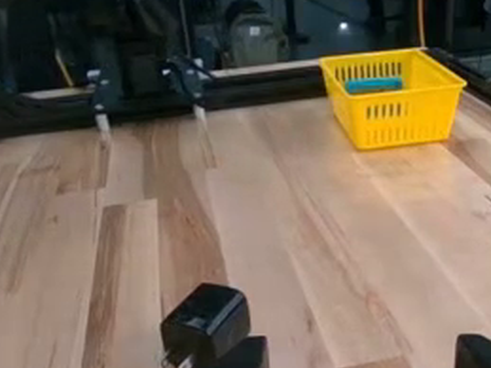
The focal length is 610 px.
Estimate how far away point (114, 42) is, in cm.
68.2
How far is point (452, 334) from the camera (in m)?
0.344
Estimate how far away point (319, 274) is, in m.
0.408
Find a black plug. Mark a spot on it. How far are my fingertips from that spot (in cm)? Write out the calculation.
Where the fingertips would meet: pixel (371, 358), depth ≈ 10.9 cm
Black plug: pixel (203, 327), depth ≈ 30.9 cm
Forward = object depth - fingertip depth = 30.9 - 10.9 = 20.0 cm
Right of the fingertips ≈ -6.5 cm
Down from the fingertips ≈ 1.8 cm
Straight-line distance = √(forward² + right² + down²) = √(20.0² + (-6.5)² + 1.8²) = 21.1 cm
